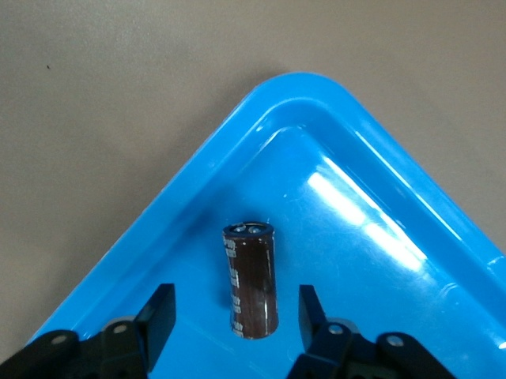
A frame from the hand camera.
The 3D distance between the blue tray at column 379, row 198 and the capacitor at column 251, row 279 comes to 92 mm.
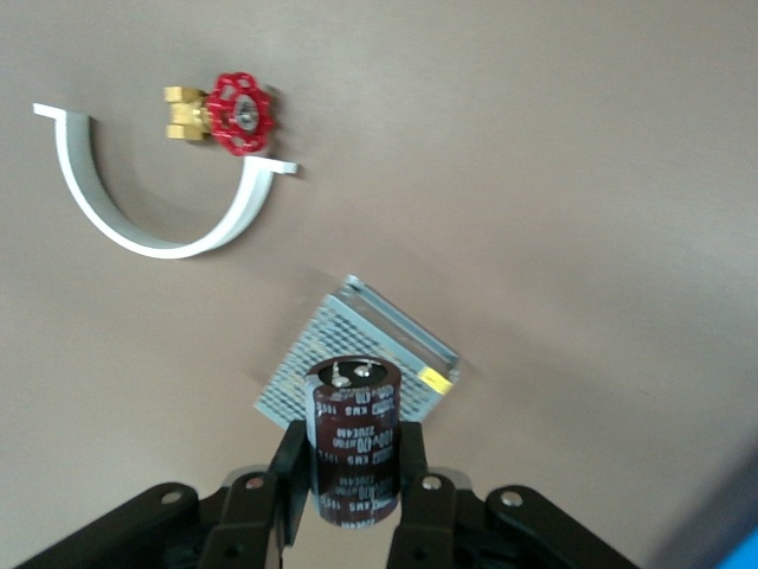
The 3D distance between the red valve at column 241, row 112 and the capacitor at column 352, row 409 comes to 230 mm.
